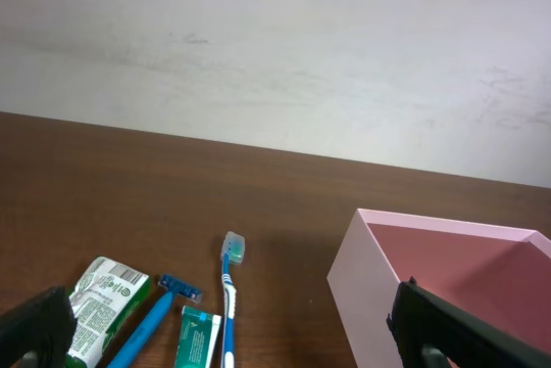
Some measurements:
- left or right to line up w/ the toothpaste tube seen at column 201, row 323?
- left
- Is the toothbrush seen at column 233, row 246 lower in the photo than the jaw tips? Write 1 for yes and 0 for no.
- 0
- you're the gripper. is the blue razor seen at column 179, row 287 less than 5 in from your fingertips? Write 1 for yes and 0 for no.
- 0
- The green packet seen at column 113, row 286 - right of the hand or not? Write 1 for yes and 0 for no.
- 0
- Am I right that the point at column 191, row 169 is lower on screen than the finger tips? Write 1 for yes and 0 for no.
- 0
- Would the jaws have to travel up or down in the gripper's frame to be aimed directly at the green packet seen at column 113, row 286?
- down
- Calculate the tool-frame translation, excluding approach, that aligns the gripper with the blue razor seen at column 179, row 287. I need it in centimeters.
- 5.1 cm left / 14.3 cm down
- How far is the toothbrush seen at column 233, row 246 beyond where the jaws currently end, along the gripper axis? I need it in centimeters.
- approximately 22.0 cm
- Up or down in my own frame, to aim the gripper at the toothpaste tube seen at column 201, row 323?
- down
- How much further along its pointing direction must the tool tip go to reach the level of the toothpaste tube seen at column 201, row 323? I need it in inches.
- approximately 4.8 in
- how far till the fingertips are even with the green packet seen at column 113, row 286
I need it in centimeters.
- approximately 12.9 cm
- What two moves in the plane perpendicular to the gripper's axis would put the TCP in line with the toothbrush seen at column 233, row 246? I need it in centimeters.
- 0.3 cm left / 14.4 cm down
